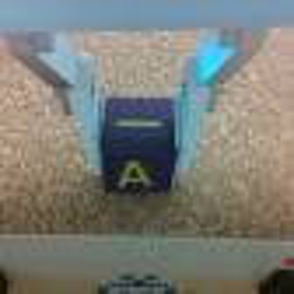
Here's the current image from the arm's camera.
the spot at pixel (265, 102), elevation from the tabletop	0 inches.
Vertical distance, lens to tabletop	7 inches.
